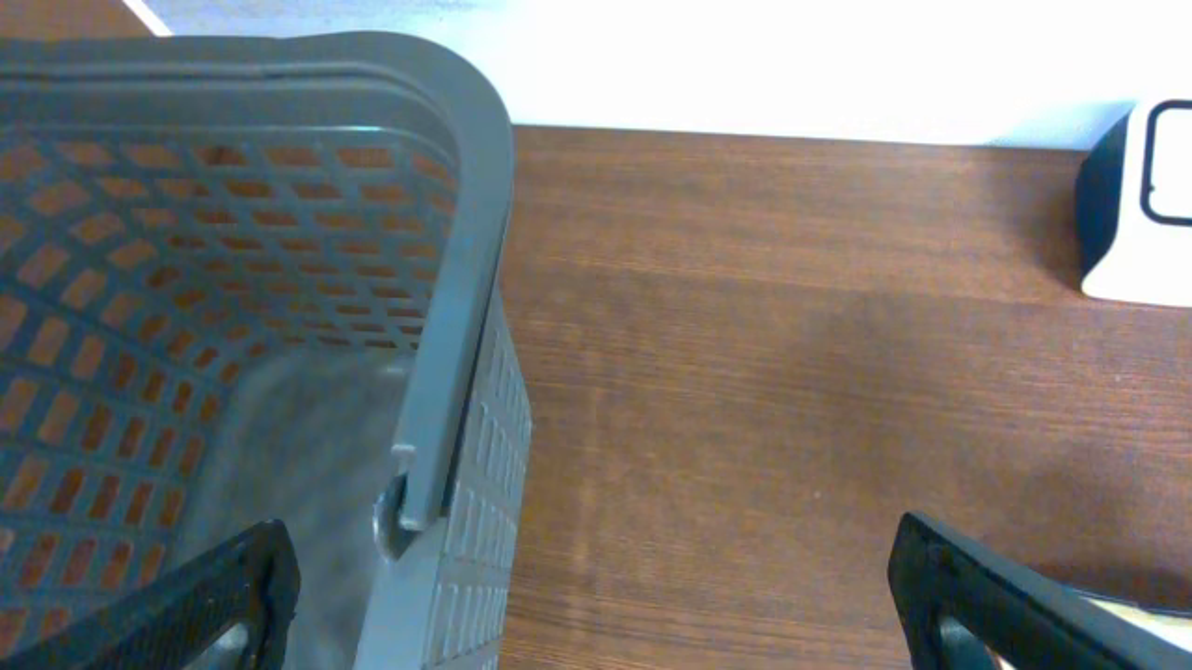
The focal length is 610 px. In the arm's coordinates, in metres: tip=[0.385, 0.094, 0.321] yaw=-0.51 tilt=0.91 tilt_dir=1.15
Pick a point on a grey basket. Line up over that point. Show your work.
Grey basket: pixel (257, 183)
Where the gripper would land: (653, 607)
Error right in the picture ≈ -0.203 m
Error up in the picture ≈ 0.207 m
Picture right, in the arm's axes = (cos(yaw), sin(yaw)) = (cos(-0.51), sin(-0.51)) = (0.873, -0.488)
Picture up, in the arm's axes = (-sin(yaw), cos(yaw)) = (0.488, 0.873)
Move = error right × picture right + error up × picture up = -0.203 × (0.873, -0.488) + 0.207 × (0.488, 0.873) = (-0.076, 0.280) m
Goal = tip + move = (0.385, 0.094) + (-0.076, 0.280) = (0.309, 0.374) m
Distance to move = √((-0.076)² + 0.280²) = 0.290 m
Lined up before moving (within 0.02 m)? 0.290 ≥ 0.02, so no
